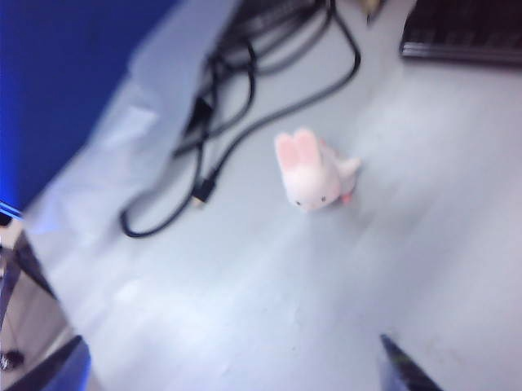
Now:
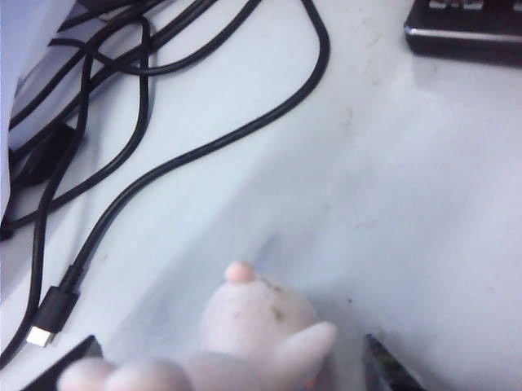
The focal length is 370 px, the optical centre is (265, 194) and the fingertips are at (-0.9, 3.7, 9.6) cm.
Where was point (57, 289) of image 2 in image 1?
[206, 179]
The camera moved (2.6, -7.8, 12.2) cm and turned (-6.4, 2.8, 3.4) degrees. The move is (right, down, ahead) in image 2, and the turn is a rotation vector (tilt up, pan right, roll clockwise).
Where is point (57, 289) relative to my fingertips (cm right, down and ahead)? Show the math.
Same point in image 1: (206, 179)
Lens distortion: small
Without the rotation = (206, 179) rotated by (6.4, -2.8, -3.4) degrees = (185, 141)
Disparity in y = 141 - 289 = -148 px
Pixels from centre = 141 - 194 = -53 px
Depth = (focal length × move down - pixels from centre × move ahead) / disparity = (370 × (-7.8) - (-53) × 12.2) / (-148) = (-2886 - (-646.6)) / (-148) = -2239.4 / (-148) = 15.1 cm
Right of the camera = (x - centre x) × depth / focal length = (57 - 265) × 15.1 / 370 = -8.5 cm
Down from the camera = (y - centre y) × depth / focal length = (289 - 194) × 15.1 / 370 = 3.9 cm
Offset = (right, down, depth) - fingertips = (-8.5, 3.9, 15.1) - (-0.9, 3.7, 9.6) = (-7.6, 0.2, 5.5) cm
Between the fingers? no
